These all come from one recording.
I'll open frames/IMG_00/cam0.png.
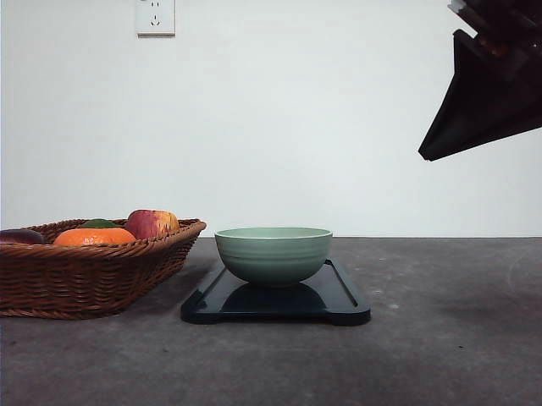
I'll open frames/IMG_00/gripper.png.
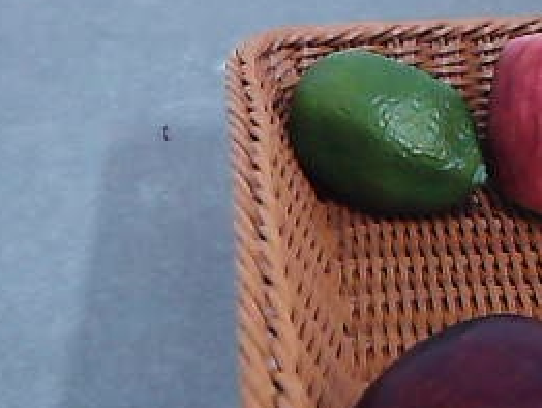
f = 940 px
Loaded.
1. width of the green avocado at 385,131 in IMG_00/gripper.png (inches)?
2.3 in, roughly.
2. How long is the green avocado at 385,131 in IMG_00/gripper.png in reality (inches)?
Best guess, 3.3 in.
